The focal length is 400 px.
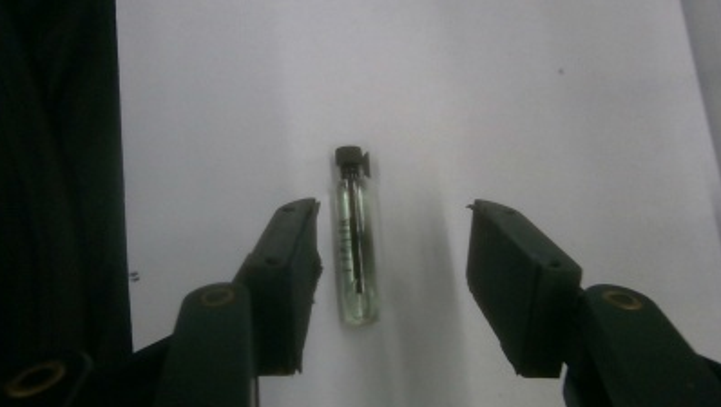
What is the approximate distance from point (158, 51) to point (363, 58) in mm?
68

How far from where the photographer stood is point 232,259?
0.123 m

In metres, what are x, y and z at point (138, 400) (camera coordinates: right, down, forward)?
(-0.033, 0.029, 0.058)

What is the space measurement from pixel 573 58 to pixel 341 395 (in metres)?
0.133

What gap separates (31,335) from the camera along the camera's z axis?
0.484 ft

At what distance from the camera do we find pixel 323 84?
12.9 cm

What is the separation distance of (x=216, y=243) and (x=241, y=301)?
2.51 inches

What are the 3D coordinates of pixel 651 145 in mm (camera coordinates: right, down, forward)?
(96, -19, 130)

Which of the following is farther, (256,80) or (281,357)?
(256,80)

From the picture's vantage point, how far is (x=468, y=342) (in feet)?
0.399

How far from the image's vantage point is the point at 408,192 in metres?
0.126

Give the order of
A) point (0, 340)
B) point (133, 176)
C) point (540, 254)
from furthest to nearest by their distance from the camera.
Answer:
point (0, 340) → point (133, 176) → point (540, 254)

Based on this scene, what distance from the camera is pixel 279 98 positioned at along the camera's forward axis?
0.128 m

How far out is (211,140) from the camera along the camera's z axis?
0.414ft

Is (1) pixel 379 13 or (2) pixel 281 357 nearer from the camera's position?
(2) pixel 281 357

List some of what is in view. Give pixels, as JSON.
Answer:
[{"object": "small glass vial", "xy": [354, 248]}]

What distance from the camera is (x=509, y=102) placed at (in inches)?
5.12

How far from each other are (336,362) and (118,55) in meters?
0.122
